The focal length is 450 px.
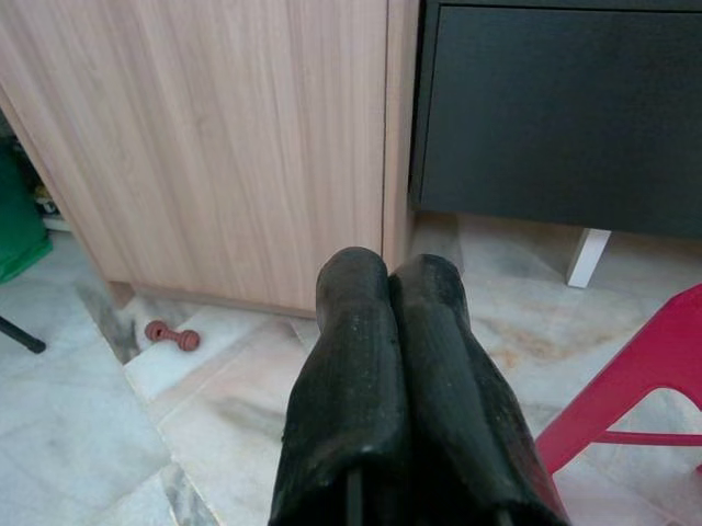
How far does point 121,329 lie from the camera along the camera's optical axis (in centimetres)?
89.2

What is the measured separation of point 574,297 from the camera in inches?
36.68

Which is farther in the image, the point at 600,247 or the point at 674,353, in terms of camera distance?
the point at 600,247

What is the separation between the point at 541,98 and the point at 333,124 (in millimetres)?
312

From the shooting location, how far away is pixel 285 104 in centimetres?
55.0

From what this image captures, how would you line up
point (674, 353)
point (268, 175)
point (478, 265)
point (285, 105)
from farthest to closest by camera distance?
1. point (478, 265)
2. point (268, 175)
3. point (285, 105)
4. point (674, 353)

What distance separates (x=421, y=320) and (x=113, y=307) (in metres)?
1.00

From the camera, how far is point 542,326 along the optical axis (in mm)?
875

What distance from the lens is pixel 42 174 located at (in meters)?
0.72

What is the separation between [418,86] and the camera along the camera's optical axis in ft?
2.19

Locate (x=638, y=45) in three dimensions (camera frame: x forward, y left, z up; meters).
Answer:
(0.568, -0.371, 0.281)

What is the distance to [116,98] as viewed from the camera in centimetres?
59.7

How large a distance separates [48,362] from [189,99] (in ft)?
1.95

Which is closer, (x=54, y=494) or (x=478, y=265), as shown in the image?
(x=54, y=494)

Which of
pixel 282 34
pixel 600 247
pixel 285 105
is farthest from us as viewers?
pixel 600 247

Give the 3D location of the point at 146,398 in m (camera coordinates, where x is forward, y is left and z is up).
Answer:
(0.774, 0.354, -0.234)

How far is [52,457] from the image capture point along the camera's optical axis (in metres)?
0.70

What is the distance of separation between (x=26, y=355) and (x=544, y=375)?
0.96 metres

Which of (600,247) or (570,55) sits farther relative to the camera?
(600,247)

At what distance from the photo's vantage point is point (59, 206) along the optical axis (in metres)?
0.77

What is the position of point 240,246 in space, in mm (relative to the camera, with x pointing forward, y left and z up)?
(735, 181, 29)

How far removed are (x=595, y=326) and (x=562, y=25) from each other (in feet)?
1.85

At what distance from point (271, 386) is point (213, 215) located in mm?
314
